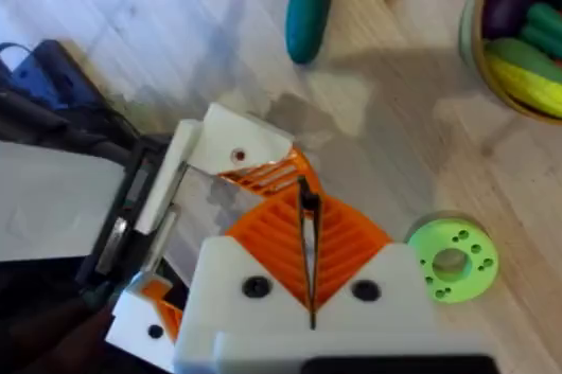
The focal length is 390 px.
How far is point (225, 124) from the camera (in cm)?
22.3
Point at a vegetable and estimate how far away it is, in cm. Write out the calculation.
Pixel: (306, 25)
Edge pixels: (284, 29), (324, 33)
Size in the image = √((324 - 284)² + (33 - 29)²) = 40 px
Physical size ≈ 3.6 cm
Depth = focal length · physical size / size in the image = 390 · 3.6 / 40 = 35.1 cm
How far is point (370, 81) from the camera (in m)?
0.367
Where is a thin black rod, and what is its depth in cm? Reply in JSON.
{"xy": [311, 201], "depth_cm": 18.1}
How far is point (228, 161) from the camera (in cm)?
22.8
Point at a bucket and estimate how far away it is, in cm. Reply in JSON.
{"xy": [483, 73], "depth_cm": 26.4}
